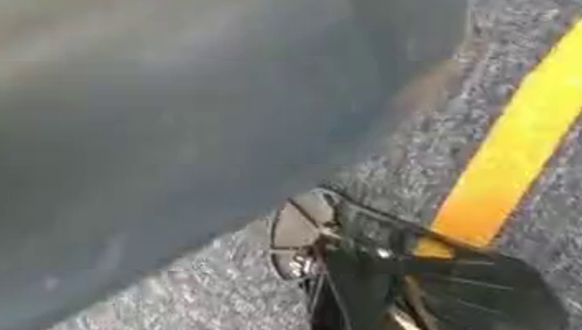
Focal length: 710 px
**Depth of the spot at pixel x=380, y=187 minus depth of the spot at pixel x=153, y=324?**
Approximately -4.2 in

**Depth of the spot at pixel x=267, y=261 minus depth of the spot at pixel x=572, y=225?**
Approximately 3.6 in

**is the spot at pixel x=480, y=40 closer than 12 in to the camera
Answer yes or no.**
No

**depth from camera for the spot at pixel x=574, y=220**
Approximately 19.5 in

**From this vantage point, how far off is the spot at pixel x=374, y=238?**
Approximately 21.3 in

